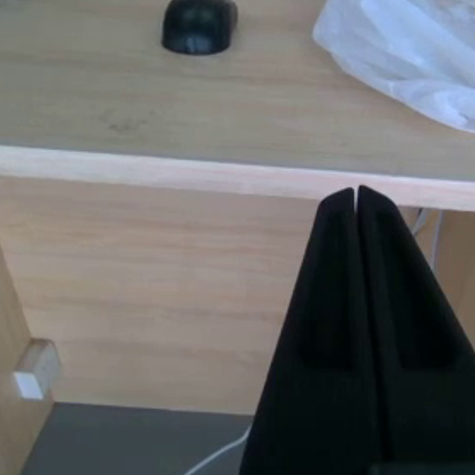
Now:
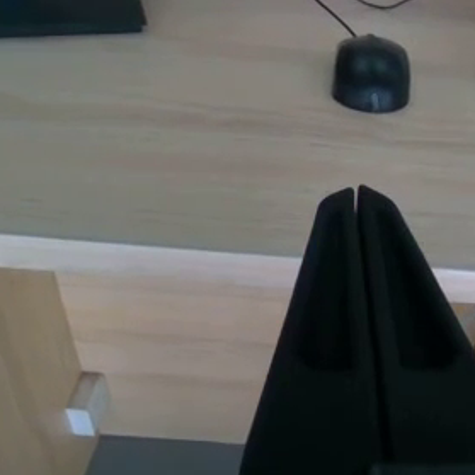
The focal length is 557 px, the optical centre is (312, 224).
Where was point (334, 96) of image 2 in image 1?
[162, 41]
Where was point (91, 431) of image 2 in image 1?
[39, 394]
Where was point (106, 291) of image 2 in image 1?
[47, 258]
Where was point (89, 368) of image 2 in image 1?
[38, 335]
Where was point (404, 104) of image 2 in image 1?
[223, 48]
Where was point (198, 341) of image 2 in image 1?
[138, 307]
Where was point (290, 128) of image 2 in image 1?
[109, 66]
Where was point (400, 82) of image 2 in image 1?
[221, 29]
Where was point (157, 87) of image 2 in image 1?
[9, 35]
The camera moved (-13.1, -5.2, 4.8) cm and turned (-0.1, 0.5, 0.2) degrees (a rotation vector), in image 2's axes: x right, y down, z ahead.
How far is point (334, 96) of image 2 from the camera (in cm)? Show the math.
Same point in image 1: (162, 41)
Lens distortion: small
With the camera's turn undone = (162, 41) rotated by (0.1, -0.5, -0.2) degrees = (156, 40)
Shift in x = 156 - 334 = -178 px
Pixels from centre = 156 - 312 = -156 px
Depth = (focal length · move right - pixels from centre · move ahead) / shift = (557 · (-13.1) - (-156) · 4.8) / (-178) = (-7296.7 - (-748.8)) / (-178) = -6547.9 / (-178) = 36.8 cm
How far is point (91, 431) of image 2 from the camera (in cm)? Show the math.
Same point in image 1: (39, 394)
Lens distortion: small
With the camera's turn undone = (39, 394) rotated by (0.1, -0.5, -0.2) degrees = (34, 395)
Shift in x = 34 - 91 = -57 px
Pixels from centre = 34 - 312 = -278 px
Depth = (focal length · move right - pixels from centre · move ahead) / shift = (557 · (-13.1) - (-278) · 4.8) / (-57) = (-7296.7 - (-1334.4)) / (-57) = -5962.3 / (-57) = 104.6 cm
